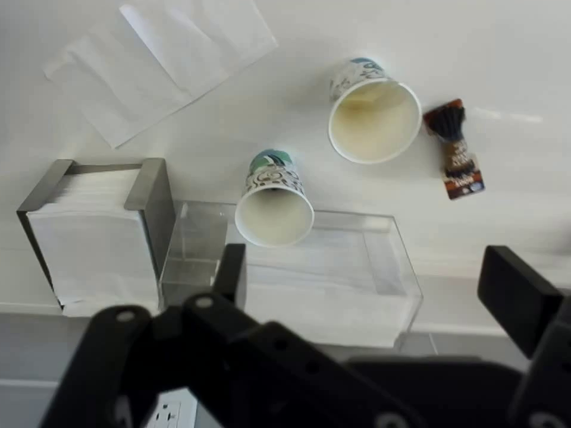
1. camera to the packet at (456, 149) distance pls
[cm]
53.7 centimetres
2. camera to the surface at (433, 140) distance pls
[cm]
56.0 centimetres
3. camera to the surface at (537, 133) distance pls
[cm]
56.0 centimetres
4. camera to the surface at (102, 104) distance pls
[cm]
51.7 centimetres
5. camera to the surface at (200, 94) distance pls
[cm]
51.4 centimetres
